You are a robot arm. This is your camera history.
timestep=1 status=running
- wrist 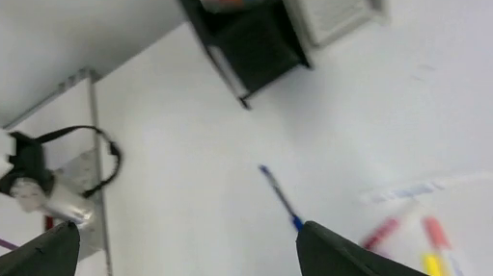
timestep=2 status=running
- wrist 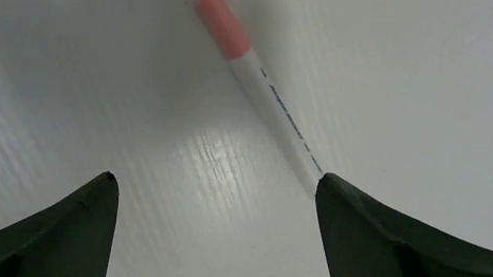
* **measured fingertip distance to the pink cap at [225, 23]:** 8 centimeters.
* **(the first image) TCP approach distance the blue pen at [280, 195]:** 20 centimeters.
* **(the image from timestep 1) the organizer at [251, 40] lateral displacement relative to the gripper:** Right: 8 centimeters.
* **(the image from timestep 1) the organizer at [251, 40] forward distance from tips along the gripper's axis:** 35 centimeters.
